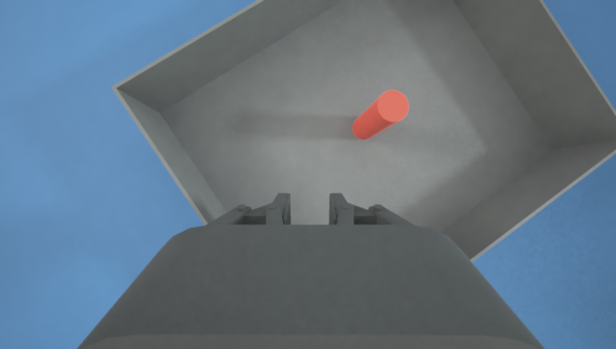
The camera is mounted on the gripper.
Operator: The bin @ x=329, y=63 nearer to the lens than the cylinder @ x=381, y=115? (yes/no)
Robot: No
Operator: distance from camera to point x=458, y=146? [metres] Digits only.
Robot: 0.261
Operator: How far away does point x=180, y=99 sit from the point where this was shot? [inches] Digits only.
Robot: 9.5
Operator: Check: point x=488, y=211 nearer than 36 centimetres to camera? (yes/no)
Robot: Yes
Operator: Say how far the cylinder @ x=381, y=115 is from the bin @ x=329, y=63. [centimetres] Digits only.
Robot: 10.0
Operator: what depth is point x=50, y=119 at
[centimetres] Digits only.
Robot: 23.6
